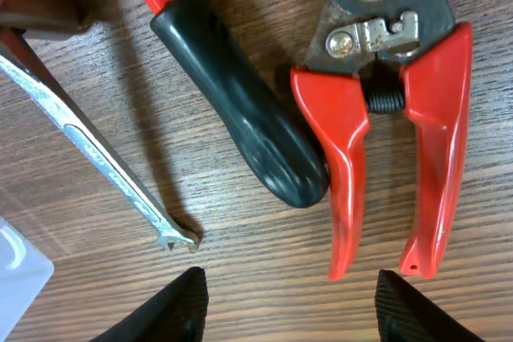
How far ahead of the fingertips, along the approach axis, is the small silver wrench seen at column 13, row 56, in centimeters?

1.3 cm in the pointing direction.

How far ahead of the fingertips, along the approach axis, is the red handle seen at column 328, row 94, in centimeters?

2.2 cm in the pointing direction.

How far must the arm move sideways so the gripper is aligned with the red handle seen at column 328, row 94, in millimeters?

Estimate: 11 mm right.

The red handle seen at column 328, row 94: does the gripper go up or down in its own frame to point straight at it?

It's up.

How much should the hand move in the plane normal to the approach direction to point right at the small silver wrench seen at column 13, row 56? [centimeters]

Move 7.2 cm left and 6.5 cm up.

